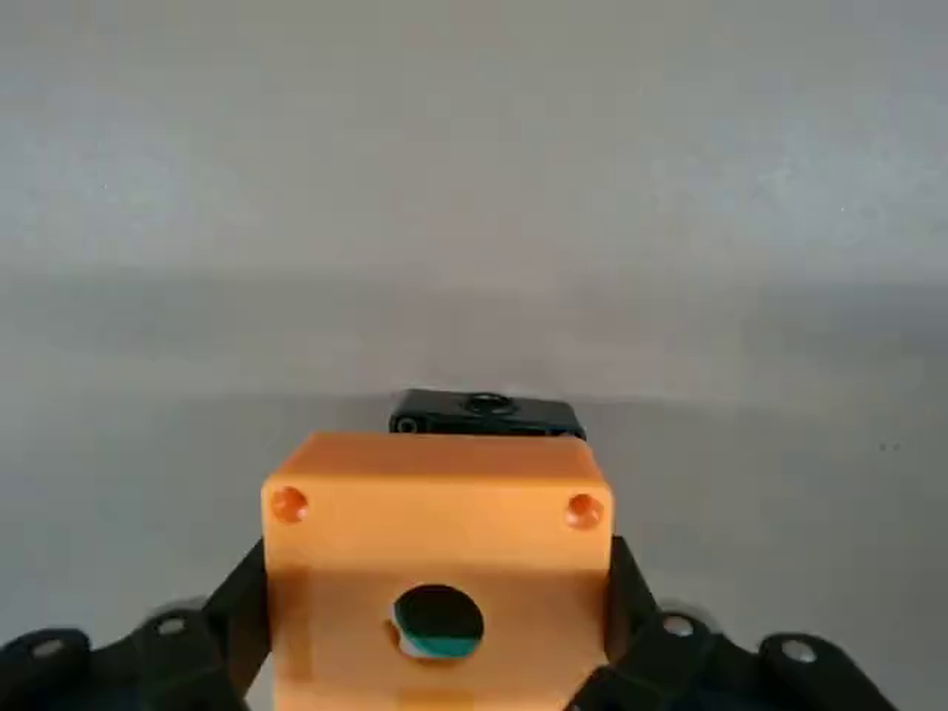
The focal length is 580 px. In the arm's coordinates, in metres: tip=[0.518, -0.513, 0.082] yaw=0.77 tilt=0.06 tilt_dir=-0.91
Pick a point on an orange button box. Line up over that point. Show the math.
Orange button box: pixel (439, 571)
Where the gripper would land: (446, 550)
Offset right in the image ≈ 0.001 m
Offset up in the image ≈ 0.011 m (measured parallel to the ground, though from here the point appears below the landing spot)
Image right, in the arm's axes = (cos(yaw), sin(yaw)) = (cos(0.77), sin(0.77)) = (0.718, 0.696)
Image up, in the arm's axes = (-sin(yaw), cos(yaw)) = (-0.696, 0.718)
Move = offset right × image right + offset up × image up = 0.001 × (0.718, 0.696) + 0.011 × (-0.696, 0.718) = (-0.007, 0.009) m
Target = tip + move = (0.518, -0.513) + (-0.007, 0.009) = (0.511, -0.504) m
Length of the move = √((-0.007)² + 0.009²) = 0.011 m
Lined up before the move (within 0.02 m)? 0.011 < 0.02, so yes
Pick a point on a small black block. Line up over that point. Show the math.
Small black block: pixel (488, 415)
Where the gripper would land: (446, 550)
Offset right in the image ≈ 0.012 m
Offset up in the image ≈ 0.021 m
Image right, in the arm's axes = (cos(yaw), sin(yaw)) = (cos(0.77), sin(0.77)) = (0.718, 0.696)
Image up, in the arm's axes = (-sin(yaw), cos(yaw)) = (-0.696, 0.718)
Move = offset right × image right + offset up × image up = 0.012 × (0.718, 0.696) + 0.021 × (-0.696, 0.718) = (-0.006, 0.023) m
Target = tip + move = (0.518, -0.513) + (-0.006, 0.023) = (0.512, -0.490) m
Length of the move = √((-0.006)² + 0.023²) = 0.024 m
Lined up before the move (within 0.02 m)? 0.024 ≥ 0.02, so no
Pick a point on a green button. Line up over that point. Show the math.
Green button: pixel (439, 643)
Where the gripper would land: (446, 550)
Offset right in the image ≈ 0.001 m
Offset up in the image ≈ -0.008 m
Image right, in the arm's axes = (cos(yaw), sin(yaw)) = (cos(0.77), sin(0.77)) = (0.718, 0.696)
Image up, in the arm's axes = (-sin(yaw), cos(yaw)) = (-0.696, 0.718)
Move = offset right × image right + offset up × image up = 0.001 × (0.718, 0.696) + (-0.008) × (-0.696, 0.718) = (0.006, -0.005) m
Target = tip + move = (0.518, -0.513) + (0.006, -0.005) = (0.524, -0.518) m
Length of the move = √(0.006² + (-0.005)²) = 0.008 m
Lined up before the move (within 0.02 m)? 0.008 < 0.02, so yes
